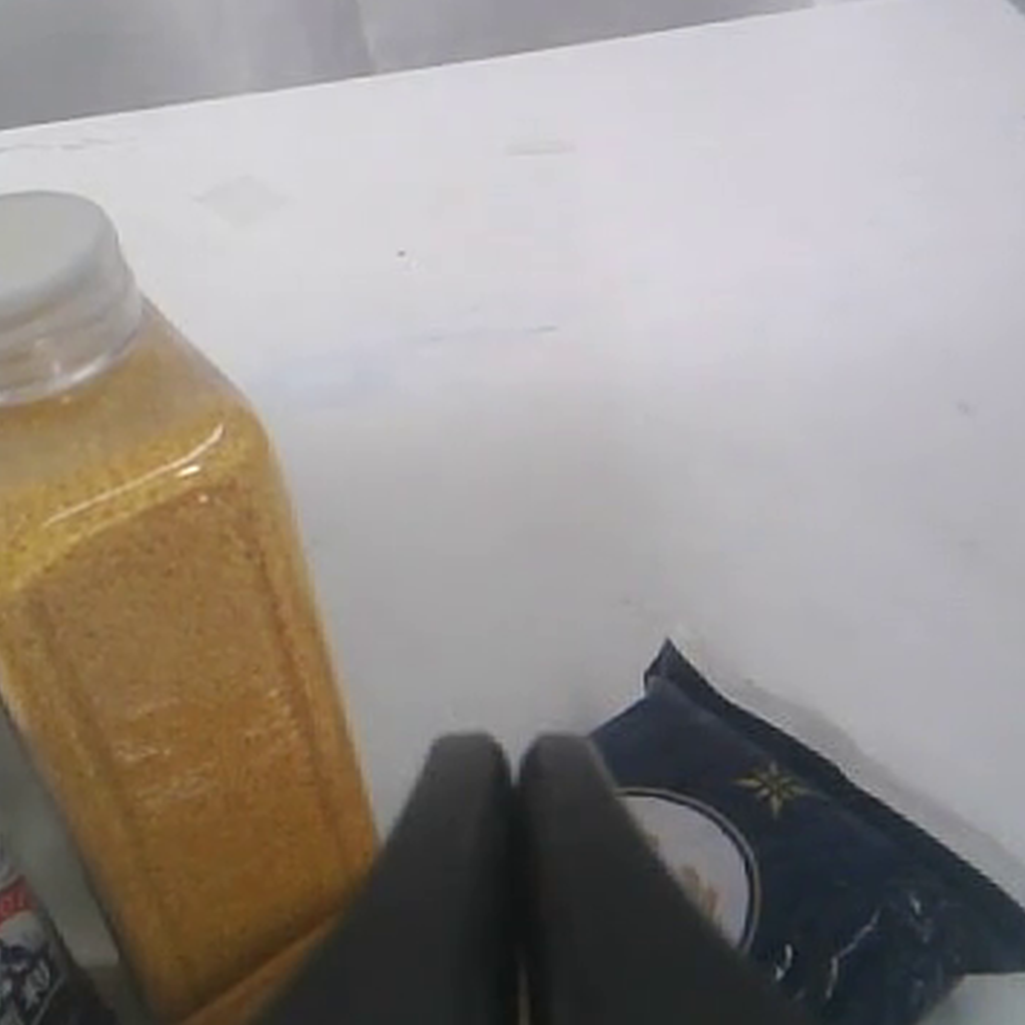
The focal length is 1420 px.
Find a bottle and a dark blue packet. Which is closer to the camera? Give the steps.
Bottle: pixel (93, 483), depth ≈ 21.9 cm
Dark blue packet: pixel (812, 873), depth ≈ 26.4 cm
Compare the depths: 21.9 < 26.4
Closer: bottle
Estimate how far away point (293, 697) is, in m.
0.252
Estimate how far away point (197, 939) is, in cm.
26.5
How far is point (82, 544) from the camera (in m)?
0.218
